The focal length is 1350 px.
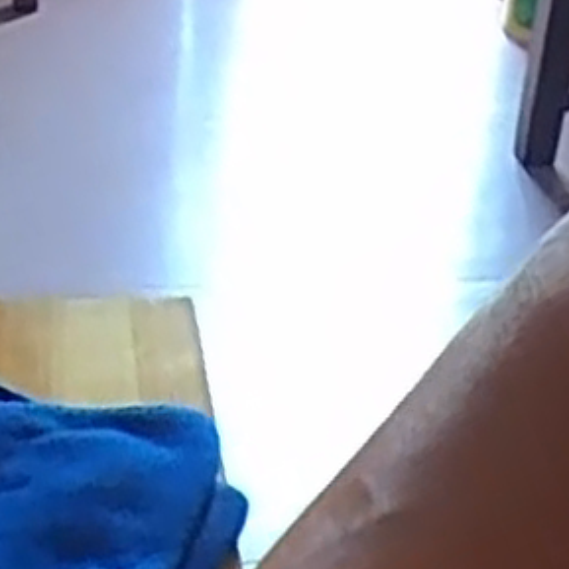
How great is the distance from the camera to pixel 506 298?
13.39 inches

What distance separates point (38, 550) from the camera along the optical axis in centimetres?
38.9

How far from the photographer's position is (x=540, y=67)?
2.079 meters

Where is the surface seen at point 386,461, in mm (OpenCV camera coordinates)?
(23, 40, 303)

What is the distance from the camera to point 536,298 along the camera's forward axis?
13.18 inches

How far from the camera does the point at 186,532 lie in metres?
0.400

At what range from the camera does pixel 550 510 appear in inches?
11.95

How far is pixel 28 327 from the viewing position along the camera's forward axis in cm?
53.2

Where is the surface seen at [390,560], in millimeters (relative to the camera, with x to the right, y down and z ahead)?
(22, 58, 285)

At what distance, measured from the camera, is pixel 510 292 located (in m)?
0.341

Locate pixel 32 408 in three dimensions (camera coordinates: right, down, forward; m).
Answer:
(-0.085, 0.042, 0.450)

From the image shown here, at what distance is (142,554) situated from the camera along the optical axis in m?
0.390
